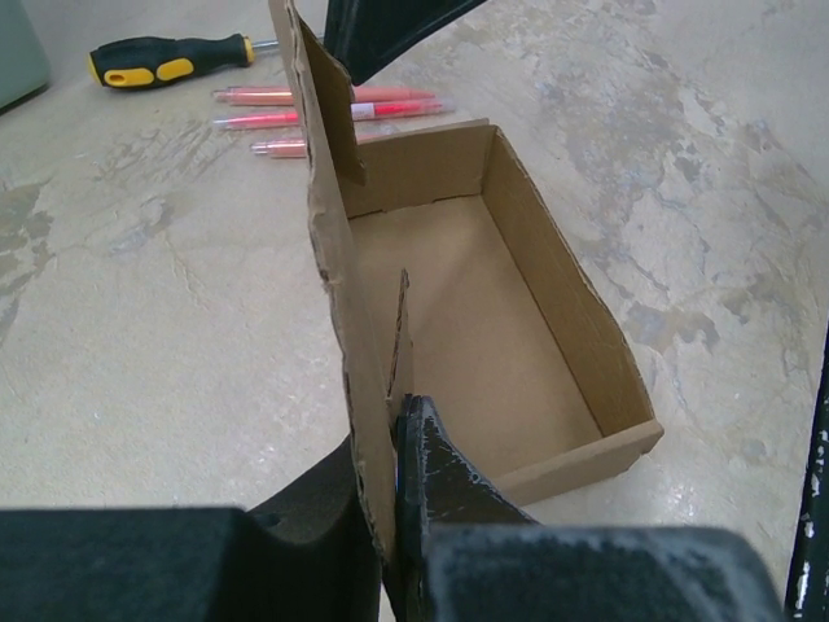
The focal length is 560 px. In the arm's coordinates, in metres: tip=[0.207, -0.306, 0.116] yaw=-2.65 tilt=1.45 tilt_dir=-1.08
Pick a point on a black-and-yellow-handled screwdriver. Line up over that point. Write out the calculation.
Black-and-yellow-handled screwdriver: at (144, 61)
Going straight down, the gripper lands at: (415, 514)
Offset right in the picture ≈ -0.178 m
Offset up in the picture ≈ 0.273 m
Picture right, in the arm's axes = (cos(yaw), sin(yaw)) = (cos(-2.65), sin(-2.65)) = (-0.882, -0.472)
Picture up, in the arm's axes = (-sin(yaw), cos(yaw)) = (0.472, -0.882)
Move = offset right × picture right + offset up × picture up = -0.178 × (-0.882, -0.472) + 0.273 × (0.472, -0.882) = (0.286, -0.157) m
New position = tip + move = (0.207, -0.306) + (0.286, -0.157) = (0.493, -0.463) m
Distance to move = √(0.286² + (-0.157)²) = 0.326 m
Already lined up (within 0.02 m)? 0.326 ≥ 0.02, so no
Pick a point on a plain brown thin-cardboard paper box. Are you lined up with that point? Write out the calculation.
Plain brown thin-cardboard paper box: at (430, 213)
Going straight down, the gripper lands at: (415, 514)
Offset right in the picture ≈ 0.006 m
Offset up in the picture ≈ 0.166 m
Picture right, in the arm's axes = (cos(yaw), sin(yaw)) = (cos(-2.65), sin(-2.65)) = (-0.882, -0.472)
Picture up, in the arm's axes = (-sin(yaw), cos(yaw)) = (0.472, -0.882)
Move = offset right × picture right + offset up × picture up = 0.006 × (-0.882, -0.472) + 0.166 × (0.472, -0.882) = (0.073, -0.149) m
New position = tip + move = (0.207, -0.306) + (0.073, -0.149) = (0.280, -0.455) m
Distance to move = √(0.073² + (-0.149)²) = 0.166 m
Lined up (within 0.02 m)? 0.166 ≥ 0.02, so no
